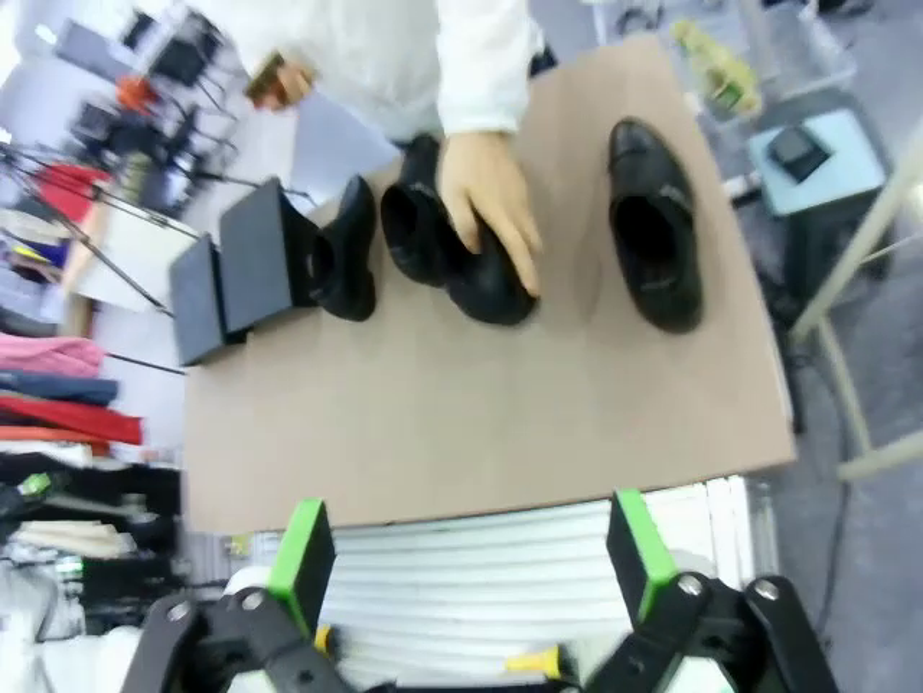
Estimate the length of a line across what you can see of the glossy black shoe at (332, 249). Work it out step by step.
Physical size: about 9.4 cm
Opposite edges: (309, 249), (368, 249)
Size in pixels = 368 - 309 = 59 px
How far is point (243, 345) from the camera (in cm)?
103.8
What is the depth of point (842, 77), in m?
1.03
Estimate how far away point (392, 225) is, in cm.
70.0
